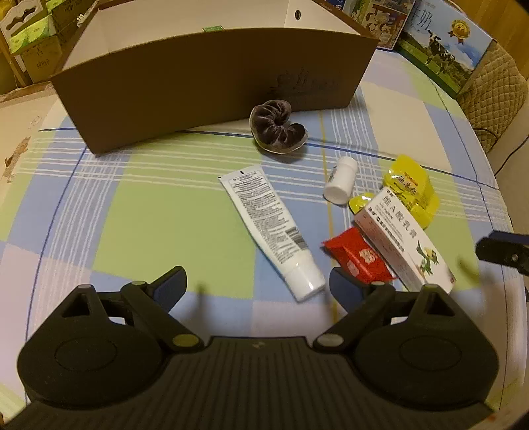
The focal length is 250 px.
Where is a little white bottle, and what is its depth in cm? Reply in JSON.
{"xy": [340, 180], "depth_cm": 22.6}
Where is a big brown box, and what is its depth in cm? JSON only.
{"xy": [205, 82], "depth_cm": 21.2}
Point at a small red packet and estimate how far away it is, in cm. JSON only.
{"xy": [358, 258], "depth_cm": 18.9}
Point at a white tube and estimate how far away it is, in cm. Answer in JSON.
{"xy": [271, 228], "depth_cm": 20.6}
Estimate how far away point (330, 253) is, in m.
0.217
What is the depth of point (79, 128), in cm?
19.2
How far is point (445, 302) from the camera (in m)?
0.067
